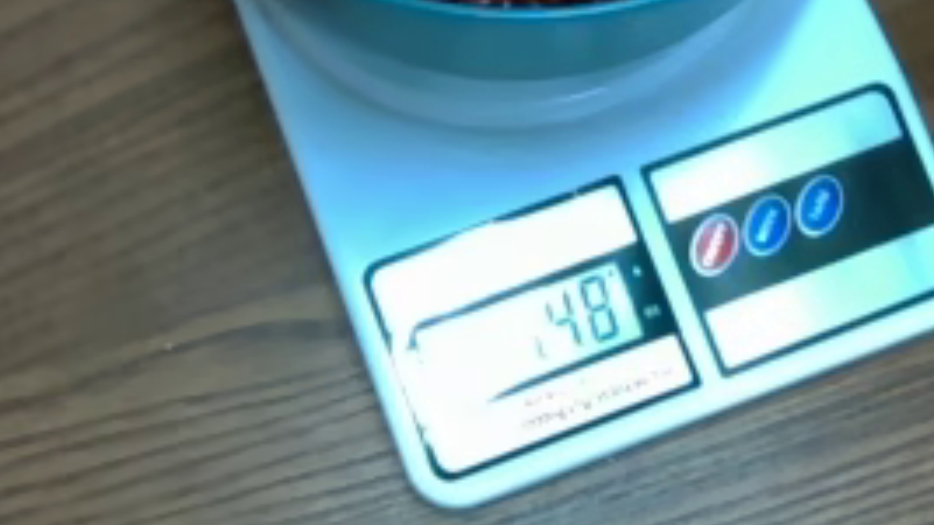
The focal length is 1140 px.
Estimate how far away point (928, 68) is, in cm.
31.3
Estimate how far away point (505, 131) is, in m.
0.28
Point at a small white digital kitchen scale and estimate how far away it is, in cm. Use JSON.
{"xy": [634, 243], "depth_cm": 28.0}
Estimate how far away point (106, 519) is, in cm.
28.3
